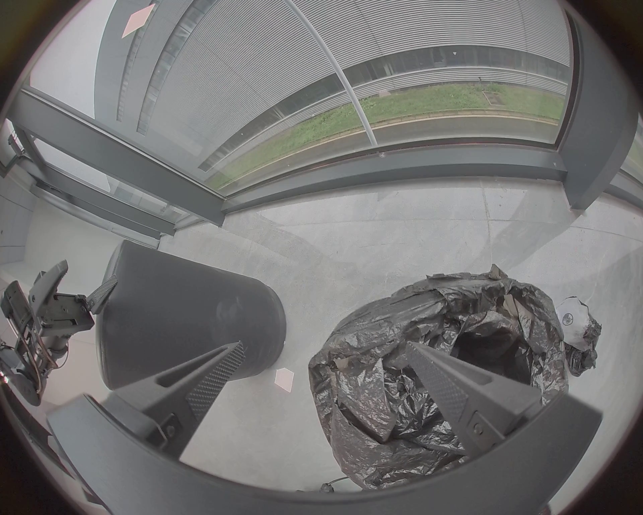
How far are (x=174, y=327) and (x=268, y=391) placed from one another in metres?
0.388

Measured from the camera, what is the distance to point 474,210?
0.293m

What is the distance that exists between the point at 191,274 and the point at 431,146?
0.628 m

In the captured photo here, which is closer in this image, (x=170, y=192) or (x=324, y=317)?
(x=324, y=317)

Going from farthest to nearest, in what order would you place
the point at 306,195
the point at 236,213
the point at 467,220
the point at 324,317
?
the point at 236,213 > the point at 306,195 > the point at 324,317 > the point at 467,220

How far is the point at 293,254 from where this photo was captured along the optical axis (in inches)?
21.35

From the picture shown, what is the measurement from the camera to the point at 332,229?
48.6 cm

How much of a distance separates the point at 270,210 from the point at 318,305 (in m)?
0.444

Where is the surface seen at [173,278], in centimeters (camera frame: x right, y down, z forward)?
(-27.5, 3.8, 26.5)

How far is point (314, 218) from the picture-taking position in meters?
0.536

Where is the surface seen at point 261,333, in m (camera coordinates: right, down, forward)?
(-0.148, 0.187, 0.399)

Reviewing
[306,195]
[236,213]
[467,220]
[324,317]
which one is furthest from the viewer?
[236,213]

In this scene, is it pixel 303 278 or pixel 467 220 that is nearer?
pixel 467 220

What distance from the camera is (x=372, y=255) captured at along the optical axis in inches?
15.79

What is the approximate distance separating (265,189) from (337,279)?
508mm

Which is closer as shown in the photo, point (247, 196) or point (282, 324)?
point (282, 324)

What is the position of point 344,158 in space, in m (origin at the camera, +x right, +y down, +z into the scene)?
(0.073, -0.303, 0.488)

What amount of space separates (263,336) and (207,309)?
16.2 cm

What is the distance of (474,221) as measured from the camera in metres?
0.289

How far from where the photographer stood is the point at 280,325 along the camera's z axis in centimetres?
46.3

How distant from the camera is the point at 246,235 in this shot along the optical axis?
2.437 feet

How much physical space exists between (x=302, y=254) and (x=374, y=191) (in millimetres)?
275

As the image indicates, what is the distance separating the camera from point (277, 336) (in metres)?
0.447
